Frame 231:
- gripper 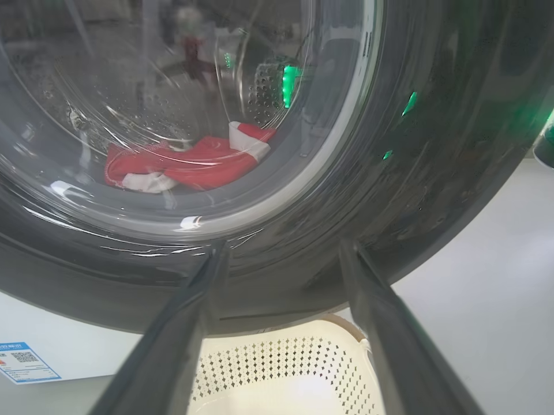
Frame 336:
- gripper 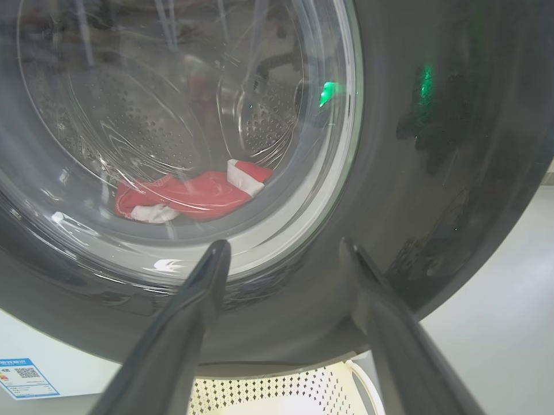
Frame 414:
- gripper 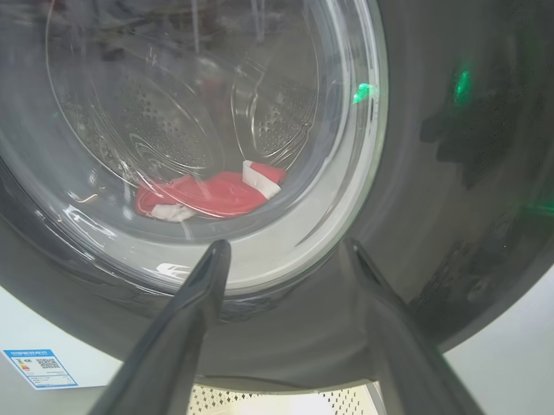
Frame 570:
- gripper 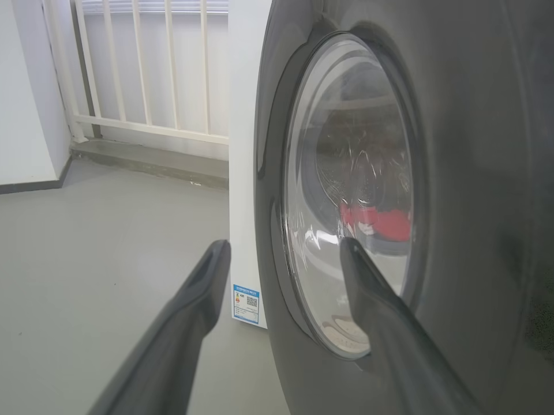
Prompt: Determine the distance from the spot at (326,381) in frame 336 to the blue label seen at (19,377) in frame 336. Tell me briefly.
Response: approx 43.7 cm

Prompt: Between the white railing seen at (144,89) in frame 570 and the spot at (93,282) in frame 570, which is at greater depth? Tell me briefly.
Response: The white railing seen at (144,89) in frame 570, I'd say.

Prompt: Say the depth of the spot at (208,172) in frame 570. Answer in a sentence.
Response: Its depth is about 129.6 cm.

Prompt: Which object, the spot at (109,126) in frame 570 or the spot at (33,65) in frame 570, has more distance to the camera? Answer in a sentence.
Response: My answer is the spot at (109,126) in frame 570.

